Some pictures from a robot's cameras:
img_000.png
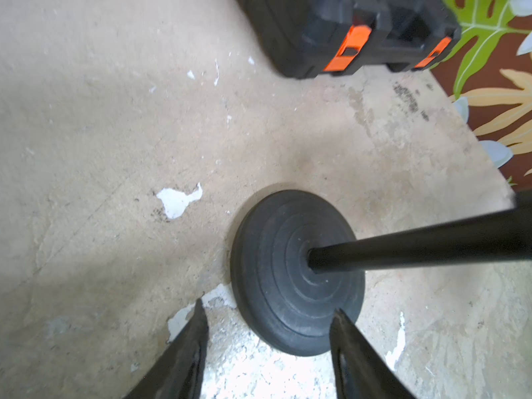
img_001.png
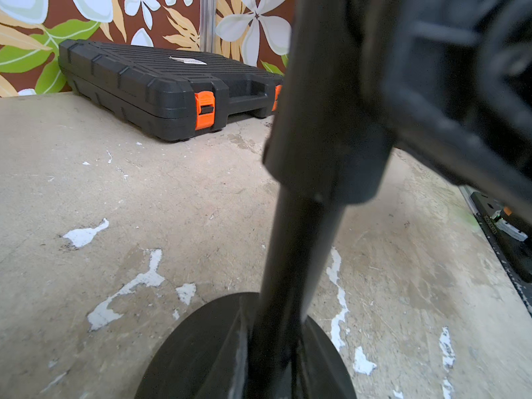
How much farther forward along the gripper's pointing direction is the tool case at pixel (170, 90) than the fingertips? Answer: 25.0 cm
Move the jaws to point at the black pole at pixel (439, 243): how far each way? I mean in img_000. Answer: 6.2 cm right; 3.6 cm up
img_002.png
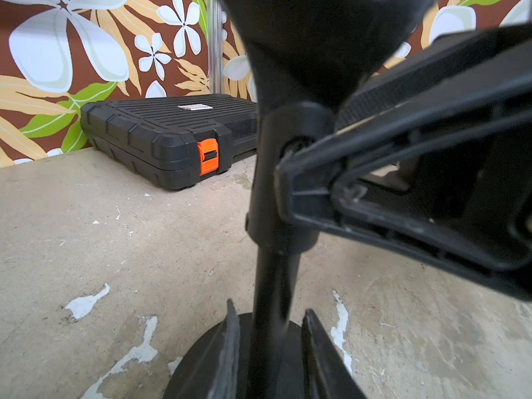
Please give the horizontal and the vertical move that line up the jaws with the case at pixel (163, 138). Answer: 14.7 cm left; 1.7 cm up
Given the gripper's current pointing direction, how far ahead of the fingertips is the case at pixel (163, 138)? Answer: 23.8 cm
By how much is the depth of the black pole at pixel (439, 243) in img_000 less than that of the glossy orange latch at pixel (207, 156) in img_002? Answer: 26.3 cm
